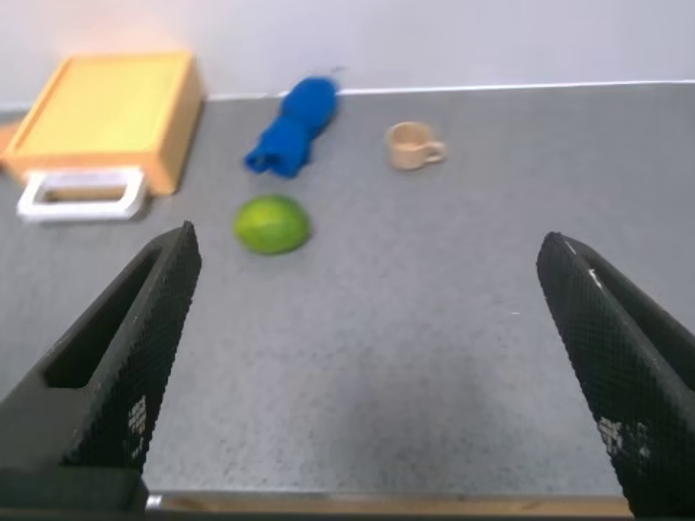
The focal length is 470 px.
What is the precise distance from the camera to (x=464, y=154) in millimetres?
631

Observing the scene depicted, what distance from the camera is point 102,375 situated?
0.07 m

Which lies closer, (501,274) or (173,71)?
(501,274)

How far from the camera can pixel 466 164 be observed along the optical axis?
0.62 metres

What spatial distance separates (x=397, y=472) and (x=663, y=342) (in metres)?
0.36

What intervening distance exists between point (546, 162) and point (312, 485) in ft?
1.58

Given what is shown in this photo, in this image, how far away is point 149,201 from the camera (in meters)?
0.60

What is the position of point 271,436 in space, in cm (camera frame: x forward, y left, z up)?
(42.7, 7.0, -16.2)

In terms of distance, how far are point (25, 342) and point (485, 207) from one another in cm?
54.4

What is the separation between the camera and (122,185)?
582mm

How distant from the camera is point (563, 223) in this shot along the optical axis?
1.830ft

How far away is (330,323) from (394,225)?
15.0 cm

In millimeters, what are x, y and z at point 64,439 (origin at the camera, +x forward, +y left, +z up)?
(63, 39, -25)

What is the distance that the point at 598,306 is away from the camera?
0.322 feet

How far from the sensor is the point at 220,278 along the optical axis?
530 mm

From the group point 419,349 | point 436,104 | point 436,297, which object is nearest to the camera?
point 419,349

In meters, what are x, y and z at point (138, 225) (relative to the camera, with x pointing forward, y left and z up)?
(0.581, 0.263, 0.044)

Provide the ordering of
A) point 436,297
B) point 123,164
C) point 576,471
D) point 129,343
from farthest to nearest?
1. point 123,164
2. point 436,297
3. point 576,471
4. point 129,343

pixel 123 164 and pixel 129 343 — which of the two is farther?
pixel 123 164

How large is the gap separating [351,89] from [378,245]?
295 millimetres

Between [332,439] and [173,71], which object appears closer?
[332,439]

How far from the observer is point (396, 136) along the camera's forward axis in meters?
0.61

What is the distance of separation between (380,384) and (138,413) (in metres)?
0.39
